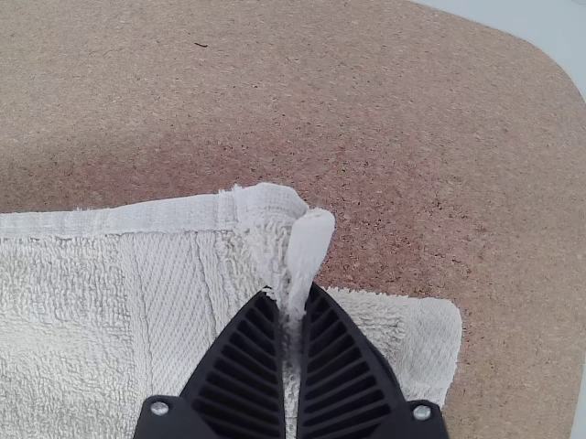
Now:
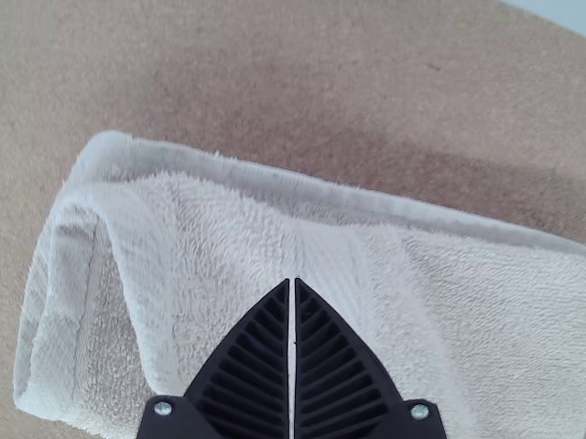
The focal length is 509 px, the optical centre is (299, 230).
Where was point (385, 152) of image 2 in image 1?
[123, 129]
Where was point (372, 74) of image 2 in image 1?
[133, 57]
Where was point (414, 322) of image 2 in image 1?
[112, 307]
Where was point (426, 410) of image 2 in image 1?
on the gripper
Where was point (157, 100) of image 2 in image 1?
out of view
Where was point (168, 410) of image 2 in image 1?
on the gripper
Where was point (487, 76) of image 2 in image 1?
[265, 49]
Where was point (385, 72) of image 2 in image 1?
[146, 54]
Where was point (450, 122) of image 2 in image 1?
[204, 97]
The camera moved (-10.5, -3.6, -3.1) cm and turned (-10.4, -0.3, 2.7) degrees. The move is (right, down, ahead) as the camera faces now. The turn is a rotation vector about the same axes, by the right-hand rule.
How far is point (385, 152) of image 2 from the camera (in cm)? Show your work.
Match in image 1: (123, 129)
Lens distortion: too large to triangulate
Depth ≈ 20.3 cm
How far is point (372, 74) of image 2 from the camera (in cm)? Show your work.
Match in image 1: (133, 57)
Lens distortion: too large to triangulate
Depth ≈ 20.7 cm
